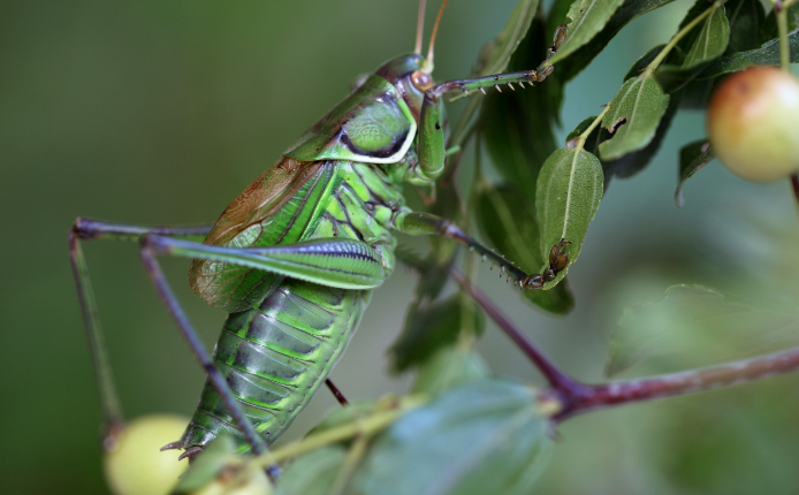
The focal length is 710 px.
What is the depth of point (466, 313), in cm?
8.5
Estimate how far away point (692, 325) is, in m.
0.053
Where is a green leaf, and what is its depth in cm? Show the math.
Pixel: (522, 117)
Edge pixels: (512, 182), (538, 16)
Size in pixels = √((538 − 512)² + (182 − 16)²) = 168 px
Physical size ≈ 1.7 cm
Depth = focal length × physical size ÷ size in pixels = 710 × 1.7 ÷ 168 = 7.2 cm
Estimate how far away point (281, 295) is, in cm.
7.1
